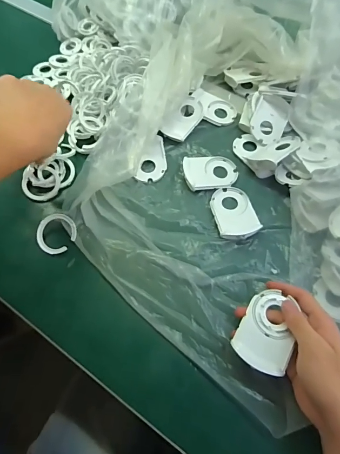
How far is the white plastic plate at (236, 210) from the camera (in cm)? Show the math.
Edge pixels: (219, 188), (244, 239)
True size ≈ 8.0 cm
Size in pixels = √((244 − 219)² + (239 − 188)²) = 57 px
Focal length ≈ 320 px
Depth = focal length × true size ÷ size in pixels = 320 × 8.0 ÷ 57 = 44.9 cm
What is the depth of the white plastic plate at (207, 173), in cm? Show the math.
Edge pixels: (183, 173), (238, 172)
True size ≈ 8.5 cm
Size in pixels = √((238 − 183)² + (173 − 172)²) = 55 px
Depth = focal length × true size ÷ size in pixels = 320 × 8.5 ÷ 55 = 49.5 cm
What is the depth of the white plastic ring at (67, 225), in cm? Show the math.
Edge pixels: (56, 212), (56, 255)
True size ≈ 5.6 cm
Size in pixels = 255 − 212 = 43 px
Depth = focal length × true size ÷ size in pixels = 320 × 5.6 ÷ 43 = 41.7 cm
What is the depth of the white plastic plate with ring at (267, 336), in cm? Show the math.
Edge pixels: (267, 289), (267, 375)
True size ≈ 9.2 cm
Size in pixels = 375 − 289 = 86 px
Depth = focal length × true size ÷ size in pixels = 320 × 9.2 ÷ 86 = 34.2 cm
